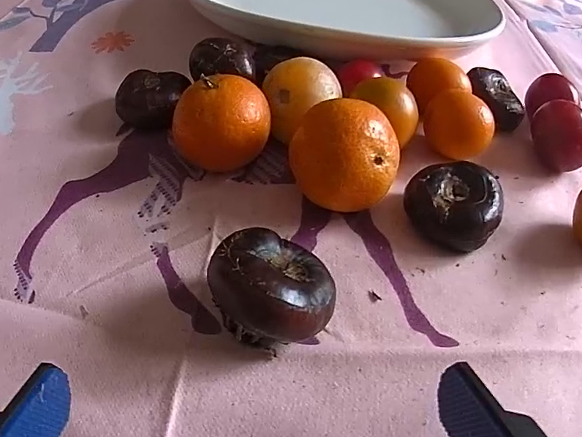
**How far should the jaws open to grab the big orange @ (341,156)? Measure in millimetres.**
~44mm

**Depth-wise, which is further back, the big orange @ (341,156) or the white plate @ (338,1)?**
the white plate

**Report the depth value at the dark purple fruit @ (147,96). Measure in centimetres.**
~21.7cm

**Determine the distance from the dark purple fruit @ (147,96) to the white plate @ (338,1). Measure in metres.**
~0.215m

